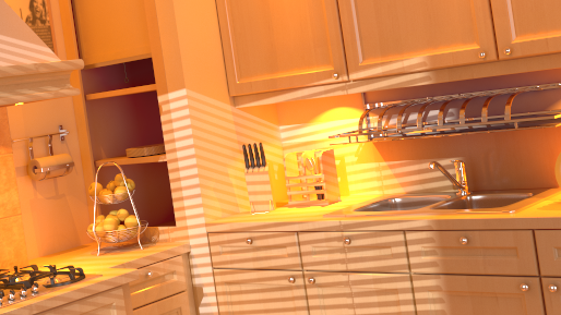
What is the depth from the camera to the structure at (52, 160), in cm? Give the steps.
Edges: (60, 124), (60, 176)
Real size across the line of sight ≈ 22.7 cm
Size in pixels = 176 - 124 = 52 px
Focal length ≈ 970 px
Depth = focal length * real size / size in pixels = 970 * 22.7 / 52 = 423.4 cm
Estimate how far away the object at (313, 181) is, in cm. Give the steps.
Edges: (316, 152), (316, 205)
Real size across the line of sight ≈ 22.6 cm
Size in pixels = 205 - 152 = 53 px
Depth = focal length * real size / size in pixels = 970 * 22.6 / 53 = 413.6 cm
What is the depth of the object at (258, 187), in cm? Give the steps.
Edges: (256, 167), (264, 212)
Real size across the line of sight ≈ 19.4 cm
Size in pixels = sqrt((264 - 256)^2 + (212 - 167)^2) = 46 px
Depth = focal length * real size / size in pixels = 970 * 19.4 / 46 = 409.1 cm
